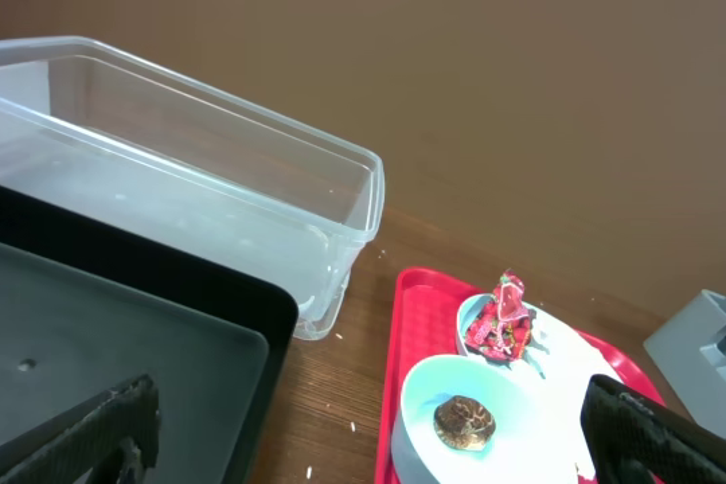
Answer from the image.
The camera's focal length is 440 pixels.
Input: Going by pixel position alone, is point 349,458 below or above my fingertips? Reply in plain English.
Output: In the 2D image, point 349,458 is below the fingertips.
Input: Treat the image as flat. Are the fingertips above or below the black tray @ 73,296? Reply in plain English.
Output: In the image, the fingertips are below the black tray @ 73,296.
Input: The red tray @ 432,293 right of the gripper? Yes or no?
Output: yes
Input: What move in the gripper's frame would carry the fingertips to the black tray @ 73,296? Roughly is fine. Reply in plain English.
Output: It's 0.20m to the left, 0.09m down and 0.17m forward.
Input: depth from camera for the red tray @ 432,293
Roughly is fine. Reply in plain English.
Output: That's 0.47m.
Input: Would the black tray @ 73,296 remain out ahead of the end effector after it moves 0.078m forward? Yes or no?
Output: yes
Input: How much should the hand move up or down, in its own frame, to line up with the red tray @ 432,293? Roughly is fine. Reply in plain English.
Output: In gripper coordinates, the vertical correction needed to align with the red tray @ 432,293 is 0.18m down.
